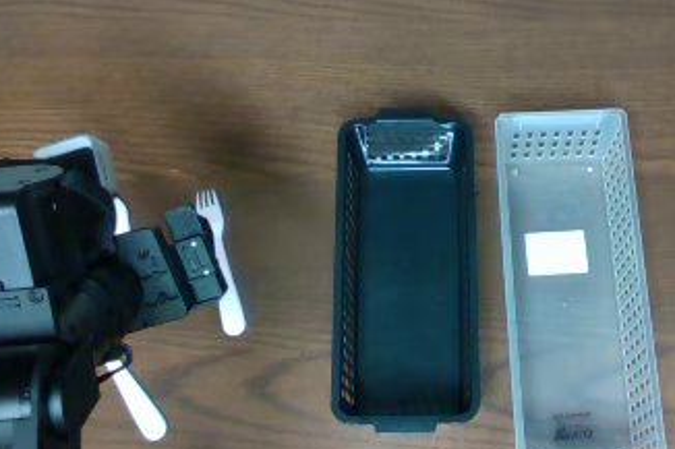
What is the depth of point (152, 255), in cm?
60.2
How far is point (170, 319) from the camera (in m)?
0.616
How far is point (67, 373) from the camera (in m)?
0.460
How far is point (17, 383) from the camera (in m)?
0.441
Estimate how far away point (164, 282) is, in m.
0.608
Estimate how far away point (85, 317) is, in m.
0.533
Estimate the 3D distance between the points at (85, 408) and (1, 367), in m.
0.051
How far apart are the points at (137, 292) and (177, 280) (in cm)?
2.5
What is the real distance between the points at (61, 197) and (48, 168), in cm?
2.7
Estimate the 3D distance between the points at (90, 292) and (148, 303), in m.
0.064
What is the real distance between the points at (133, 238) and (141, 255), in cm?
1.2
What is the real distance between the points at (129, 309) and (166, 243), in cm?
4.9
